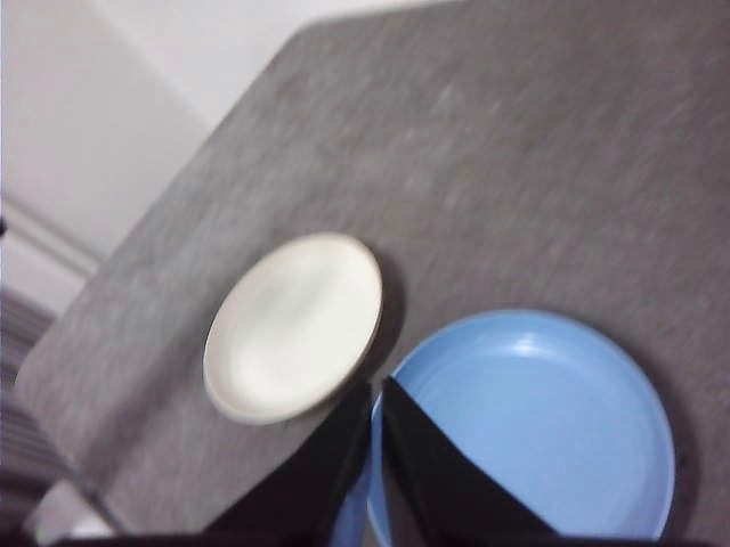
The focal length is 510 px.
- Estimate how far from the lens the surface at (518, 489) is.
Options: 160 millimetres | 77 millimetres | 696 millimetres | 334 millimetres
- 334 millimetres
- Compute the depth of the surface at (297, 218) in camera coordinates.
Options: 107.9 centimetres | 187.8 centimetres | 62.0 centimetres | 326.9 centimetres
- 62.0 centimetres
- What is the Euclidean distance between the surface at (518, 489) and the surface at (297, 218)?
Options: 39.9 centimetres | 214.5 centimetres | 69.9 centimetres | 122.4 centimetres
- 39.9 centimetres
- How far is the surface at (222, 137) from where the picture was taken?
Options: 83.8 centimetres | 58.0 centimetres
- 83.8 centimetres
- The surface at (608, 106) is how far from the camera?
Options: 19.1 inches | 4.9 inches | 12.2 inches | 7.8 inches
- 19.1 inches
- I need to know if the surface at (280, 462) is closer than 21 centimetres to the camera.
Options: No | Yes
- No
